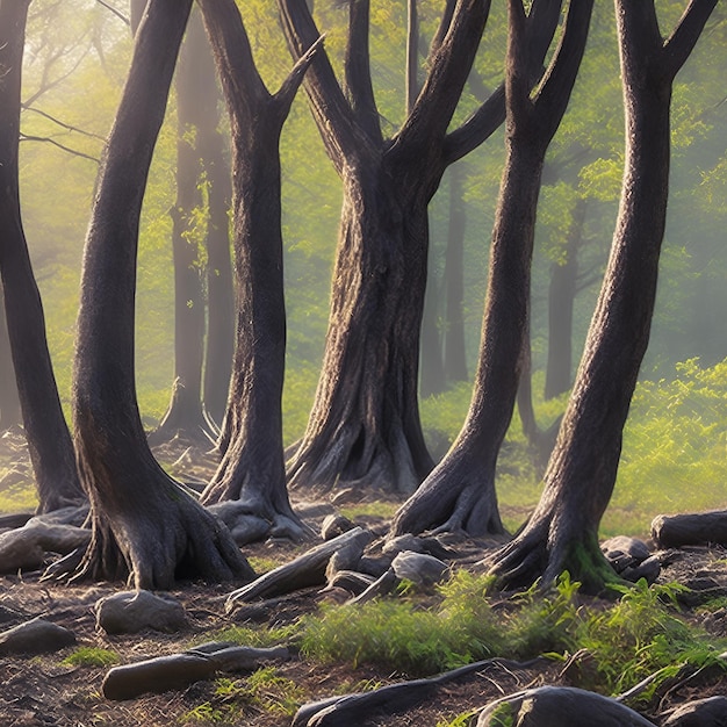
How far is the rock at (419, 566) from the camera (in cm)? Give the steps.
Opposite edges: (392, 560), (444, 576)
Actual size ≈ 35.8 cm
Apparent size = √((444 − 392)² + (576 − 560)²) = 54 px
Focal length ≈ 2420 px
Distance from the camera = focal length × actual size / apparent size = 2420 × 35.8 / 54 = 1604.4 cm
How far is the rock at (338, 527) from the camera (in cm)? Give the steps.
Opposite edges: (320, 535), (351, 521)
Actual size ≈ 31.5 cm
Apparent size = √((351 − 320)² + (535 − 521)²) = 34 px
Distance from the camera = focal length × actual size / apparent size = 2420 × 31.5 / 34 = 2242.1 cm
